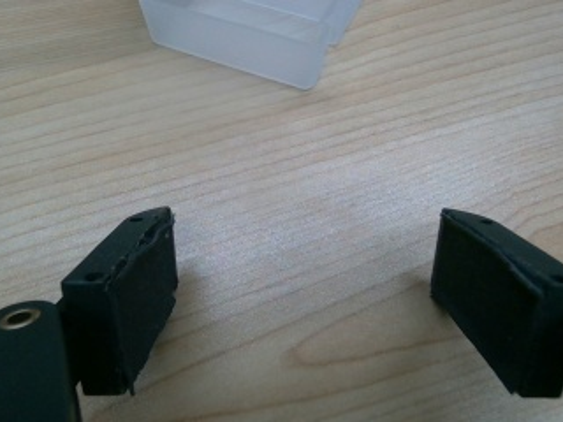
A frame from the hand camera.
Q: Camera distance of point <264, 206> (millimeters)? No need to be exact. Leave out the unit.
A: 115
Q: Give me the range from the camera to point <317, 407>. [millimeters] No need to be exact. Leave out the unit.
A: 89
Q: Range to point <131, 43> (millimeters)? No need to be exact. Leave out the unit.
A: 151
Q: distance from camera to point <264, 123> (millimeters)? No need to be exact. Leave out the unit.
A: 132
